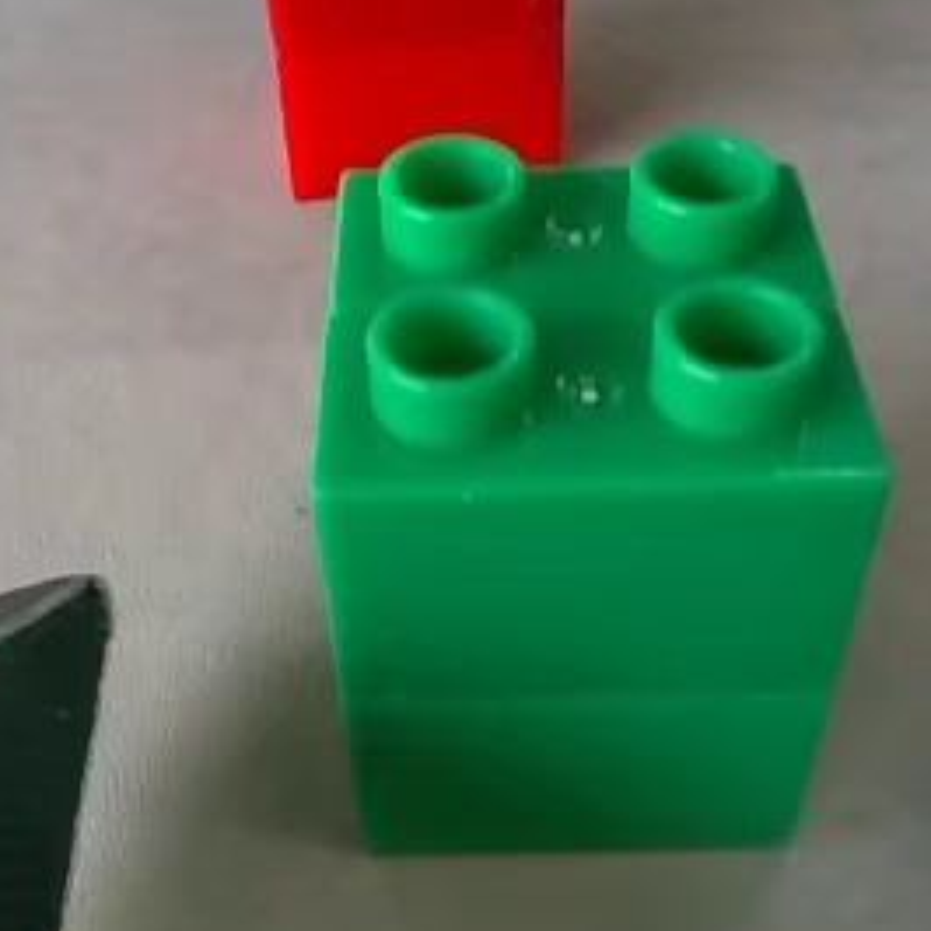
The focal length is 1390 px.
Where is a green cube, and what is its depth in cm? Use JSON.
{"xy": [607, 470], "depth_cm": 8.1}
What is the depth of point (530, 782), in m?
0.096
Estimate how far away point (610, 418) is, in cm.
8.3
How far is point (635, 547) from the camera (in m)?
0.083
